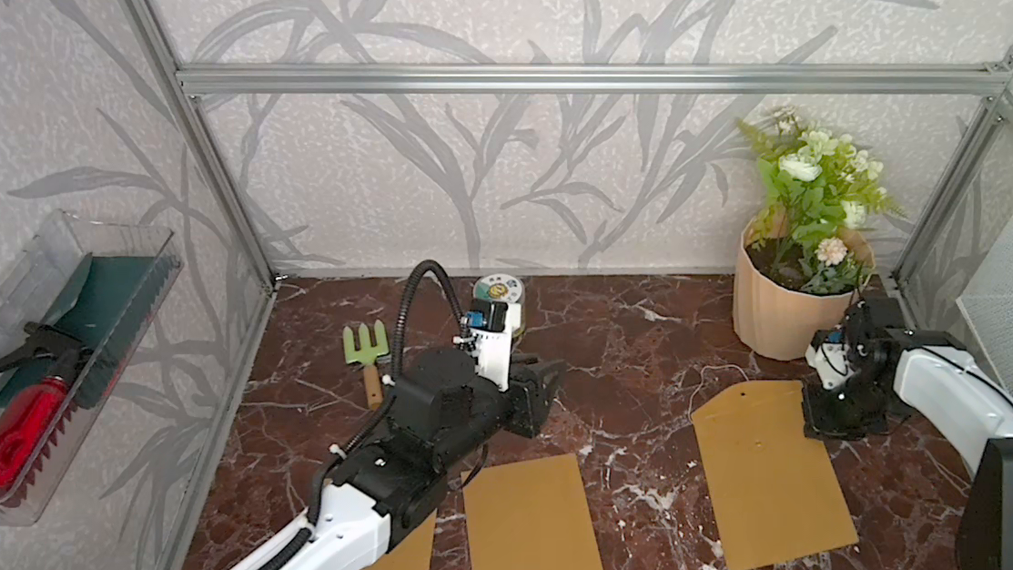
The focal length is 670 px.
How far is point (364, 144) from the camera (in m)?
1.065
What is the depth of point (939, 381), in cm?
62.0
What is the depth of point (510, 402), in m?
0.689
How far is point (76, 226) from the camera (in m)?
0.774
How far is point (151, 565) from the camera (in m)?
0.933
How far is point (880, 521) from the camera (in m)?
0.934
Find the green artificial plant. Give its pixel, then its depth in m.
(822, 193), 0.928 m
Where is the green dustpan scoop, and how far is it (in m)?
(111, 286), 0.770 m
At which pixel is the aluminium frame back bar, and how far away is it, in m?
(994, 78), 0.953 m
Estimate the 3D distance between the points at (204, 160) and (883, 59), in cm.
102.5
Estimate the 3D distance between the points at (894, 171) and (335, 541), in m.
1.038
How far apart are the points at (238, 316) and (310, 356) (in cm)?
18.9
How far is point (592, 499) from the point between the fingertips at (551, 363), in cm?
26.7
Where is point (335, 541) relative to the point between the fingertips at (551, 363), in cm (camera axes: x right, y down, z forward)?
-16.4, 12.4, -25.9
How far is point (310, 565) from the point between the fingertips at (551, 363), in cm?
35.8
